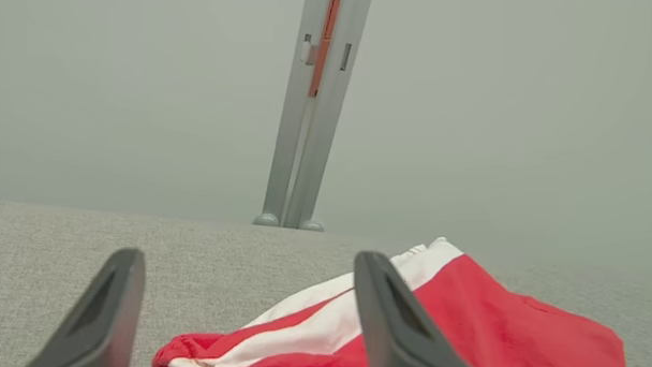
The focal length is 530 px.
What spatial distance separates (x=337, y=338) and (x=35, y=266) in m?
0.202

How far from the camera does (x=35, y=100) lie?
64.7 centimetres

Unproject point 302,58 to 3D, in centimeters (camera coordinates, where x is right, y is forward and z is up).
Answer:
(-3.3, 72.3, 16.6)

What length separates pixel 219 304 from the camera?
0.327m

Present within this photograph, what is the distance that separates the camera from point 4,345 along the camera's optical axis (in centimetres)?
24.4

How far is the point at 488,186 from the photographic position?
870mm

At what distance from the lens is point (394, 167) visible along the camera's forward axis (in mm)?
816

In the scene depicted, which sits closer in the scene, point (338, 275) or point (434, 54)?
point (338, 275)

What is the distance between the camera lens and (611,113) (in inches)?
34.44

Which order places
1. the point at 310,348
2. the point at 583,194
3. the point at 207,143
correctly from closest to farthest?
the point at 310,348
the point at 207,143
the point at 583,194

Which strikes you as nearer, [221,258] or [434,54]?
[221,258]

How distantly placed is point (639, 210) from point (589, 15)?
361 millimetres

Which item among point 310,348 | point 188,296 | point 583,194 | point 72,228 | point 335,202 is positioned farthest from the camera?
point 583,194

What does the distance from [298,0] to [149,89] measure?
0.733 feet

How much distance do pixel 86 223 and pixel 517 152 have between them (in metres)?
0.671

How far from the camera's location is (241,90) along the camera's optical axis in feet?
2.357

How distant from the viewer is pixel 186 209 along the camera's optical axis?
758 millimetres

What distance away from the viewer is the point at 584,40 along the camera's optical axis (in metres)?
0.816

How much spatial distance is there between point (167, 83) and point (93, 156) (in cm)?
14.6

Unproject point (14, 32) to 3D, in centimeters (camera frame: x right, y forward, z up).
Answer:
(-38.5, 61.3, 19.1)

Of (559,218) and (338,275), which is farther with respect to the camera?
(559,218)

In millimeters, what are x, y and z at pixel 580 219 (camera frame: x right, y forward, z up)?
(416, 942, -63)
